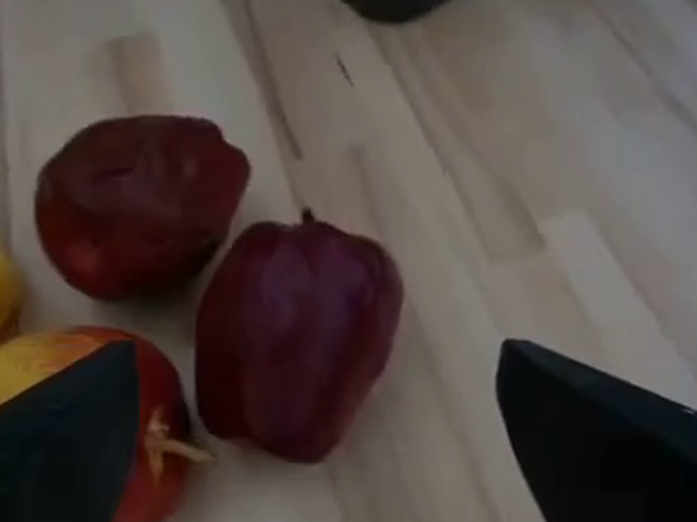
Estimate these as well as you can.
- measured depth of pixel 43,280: 27.0 cm.
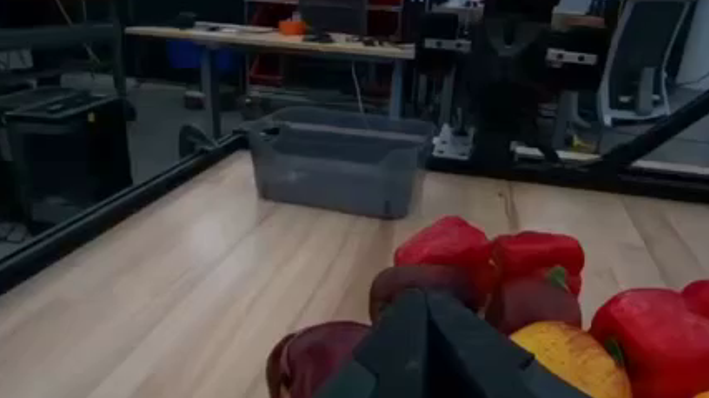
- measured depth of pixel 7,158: 213.5 cm.
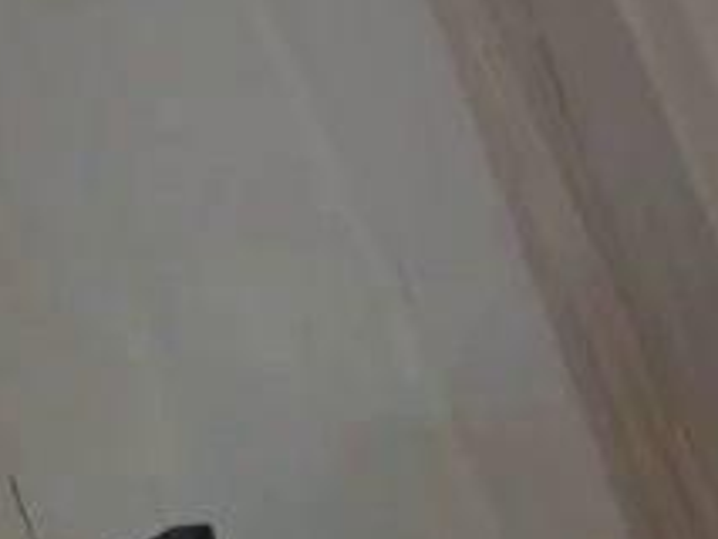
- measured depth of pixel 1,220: 18.4 cm.
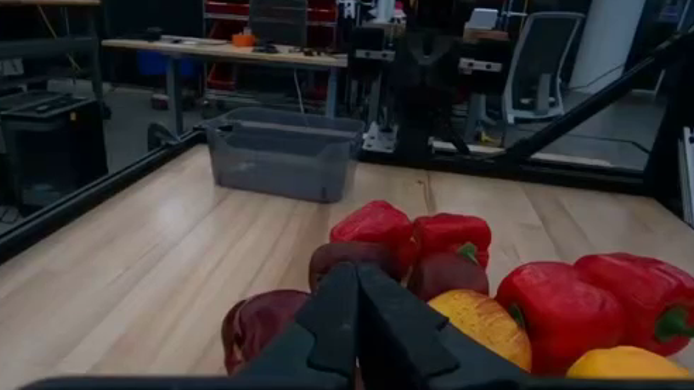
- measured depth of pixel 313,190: 56.7 cm.
